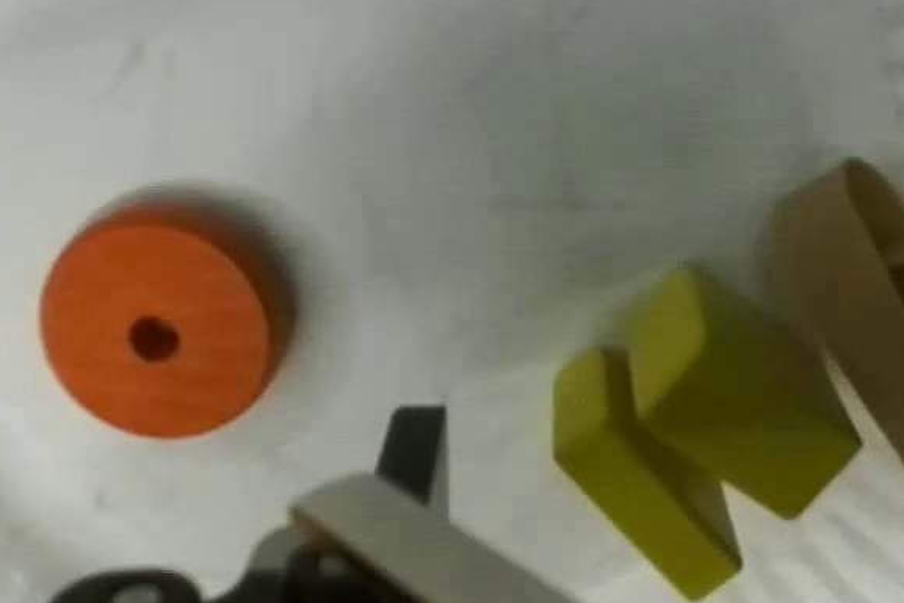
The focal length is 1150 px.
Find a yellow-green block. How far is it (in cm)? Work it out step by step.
Pixel: (652, 491)
Edges: (559, 372), (722, 582)
Size in the image = √((722 − 559)² + (582 − 372)²) = 266 px
Actual size ≈ 4.0 cm
Distance = focal length × actual size / size in the image = 1150 × 4.0 / 266 = 17.3 cm
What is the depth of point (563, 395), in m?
0.18
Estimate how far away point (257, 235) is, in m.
0.18
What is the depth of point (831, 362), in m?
0.18
